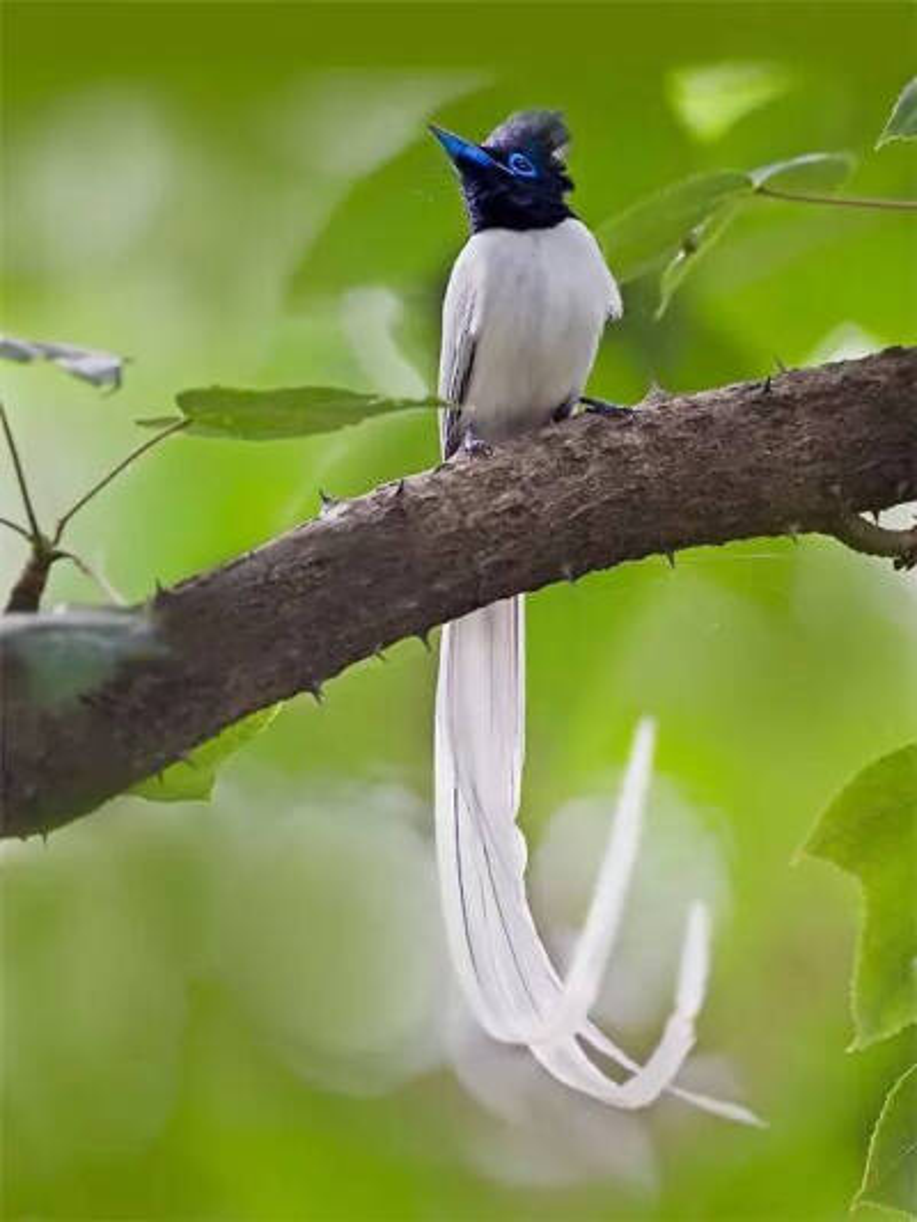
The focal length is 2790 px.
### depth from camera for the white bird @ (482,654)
102.8 cm

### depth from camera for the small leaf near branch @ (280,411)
79.4 cm

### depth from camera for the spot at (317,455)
119.5 cm

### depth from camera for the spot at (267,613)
83.8 cm

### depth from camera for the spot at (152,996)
139.8 cm

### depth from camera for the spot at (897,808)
91.2 cm

